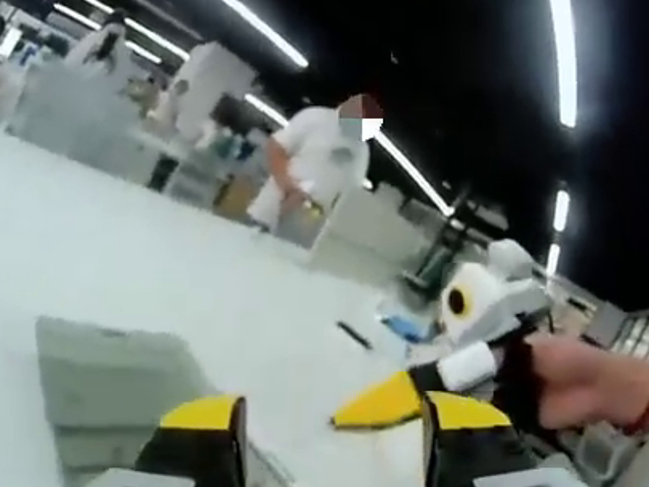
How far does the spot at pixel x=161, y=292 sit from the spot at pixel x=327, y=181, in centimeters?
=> ~122.2 centimeters
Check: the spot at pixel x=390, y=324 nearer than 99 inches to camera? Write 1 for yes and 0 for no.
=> 1
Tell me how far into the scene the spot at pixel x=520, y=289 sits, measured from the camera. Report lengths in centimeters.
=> The camera is 21.8 centimeters from the spot at pixel x=520, y=289.
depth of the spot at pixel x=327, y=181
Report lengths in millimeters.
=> It's 1620 millimeters away.
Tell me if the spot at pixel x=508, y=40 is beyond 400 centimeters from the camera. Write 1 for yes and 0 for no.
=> 0
